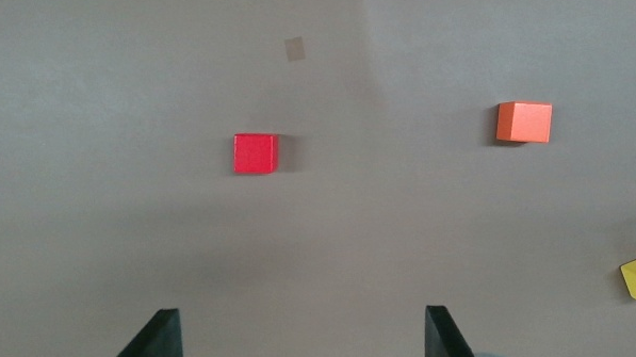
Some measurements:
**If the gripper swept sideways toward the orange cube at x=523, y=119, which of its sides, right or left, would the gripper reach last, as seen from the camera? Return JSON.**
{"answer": "right"}

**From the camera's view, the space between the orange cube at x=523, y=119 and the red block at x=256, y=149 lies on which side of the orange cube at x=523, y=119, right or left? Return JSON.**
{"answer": "left"}

